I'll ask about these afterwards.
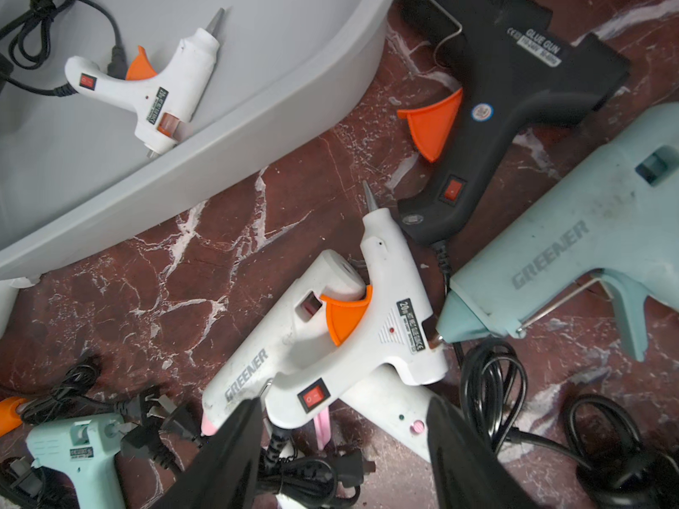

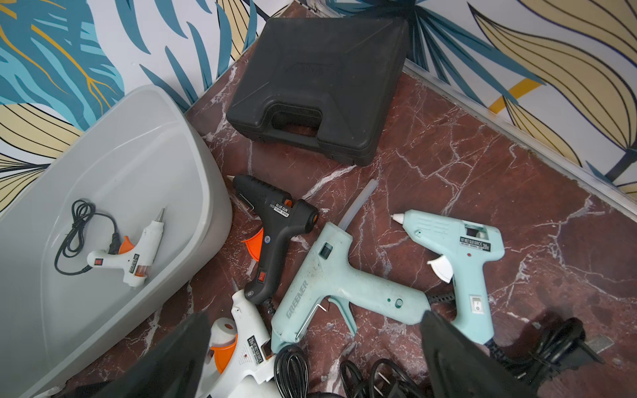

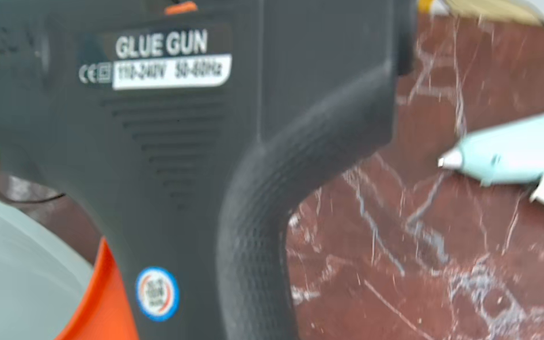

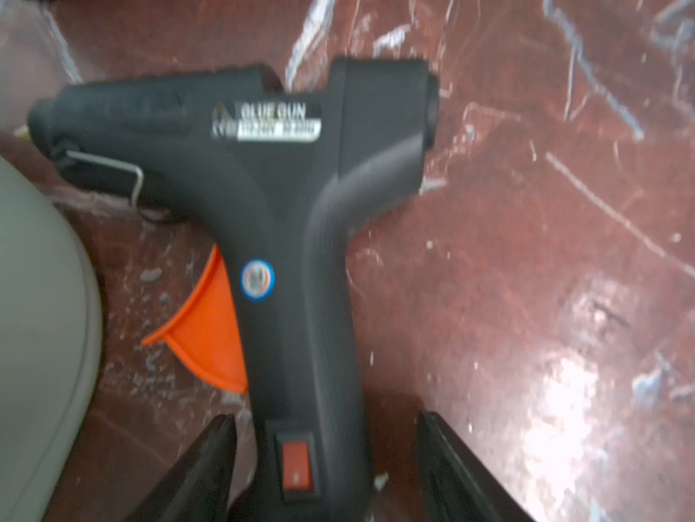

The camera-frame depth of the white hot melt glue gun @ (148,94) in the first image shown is 24.3 centimeters.
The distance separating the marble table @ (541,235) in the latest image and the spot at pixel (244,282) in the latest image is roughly 9.8 centimeters.
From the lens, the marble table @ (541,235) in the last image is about 10.5 centimeters away.
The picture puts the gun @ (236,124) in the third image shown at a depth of 7.0 centimeters.
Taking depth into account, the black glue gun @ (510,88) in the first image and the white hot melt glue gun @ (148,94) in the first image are 27.6 centimeters apart.
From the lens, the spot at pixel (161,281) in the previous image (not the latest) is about 7.1 centimeters away.
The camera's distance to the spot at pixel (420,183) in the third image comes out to 31.4 centimeters.
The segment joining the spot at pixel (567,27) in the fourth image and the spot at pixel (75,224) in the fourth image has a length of 21.6 centimeters.
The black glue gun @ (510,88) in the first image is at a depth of 16.0 centimeters.
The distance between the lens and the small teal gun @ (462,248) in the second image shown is 24.2 centimeters.
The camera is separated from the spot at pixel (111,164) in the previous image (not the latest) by 7.8 centimeters.
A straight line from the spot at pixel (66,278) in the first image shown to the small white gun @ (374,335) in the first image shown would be 33.8 centimeters long.
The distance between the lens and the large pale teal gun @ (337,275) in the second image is 26.7 centimeters.
